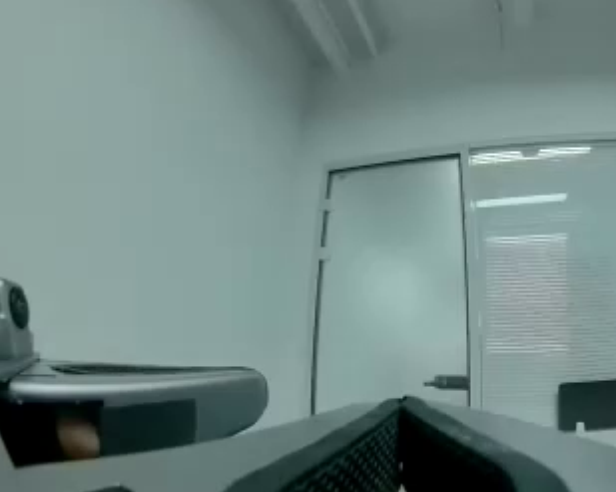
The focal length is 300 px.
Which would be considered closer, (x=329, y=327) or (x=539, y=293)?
(x=539, y=293)

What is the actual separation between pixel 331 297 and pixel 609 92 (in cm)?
221.5

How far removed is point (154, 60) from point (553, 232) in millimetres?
2140

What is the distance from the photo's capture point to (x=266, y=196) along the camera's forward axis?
1.942m

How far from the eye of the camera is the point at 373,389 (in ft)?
5.010

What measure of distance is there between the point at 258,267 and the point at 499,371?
1452 millimetres

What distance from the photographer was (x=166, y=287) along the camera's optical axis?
53.27 inches

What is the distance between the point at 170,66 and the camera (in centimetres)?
136.8

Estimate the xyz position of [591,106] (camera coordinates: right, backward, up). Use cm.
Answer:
(163.7, -118.6, 89.4)

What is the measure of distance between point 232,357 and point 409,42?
2488 mm

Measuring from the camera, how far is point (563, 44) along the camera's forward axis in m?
1.351

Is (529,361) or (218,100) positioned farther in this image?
(218,100)

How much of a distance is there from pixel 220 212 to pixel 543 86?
2091 millimetres

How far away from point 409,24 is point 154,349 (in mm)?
2715

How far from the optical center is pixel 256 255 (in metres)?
1.843

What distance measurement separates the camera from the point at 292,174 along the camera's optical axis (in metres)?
2.165

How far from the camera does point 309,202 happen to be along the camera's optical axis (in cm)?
202.1

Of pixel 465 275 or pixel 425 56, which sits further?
pixel 425 56

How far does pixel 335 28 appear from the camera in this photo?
1945mm

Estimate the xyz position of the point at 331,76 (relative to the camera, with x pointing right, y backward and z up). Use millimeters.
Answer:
(132, -2277, 1366)

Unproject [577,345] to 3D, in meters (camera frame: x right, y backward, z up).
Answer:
(1.257, -1.019, -0.503)
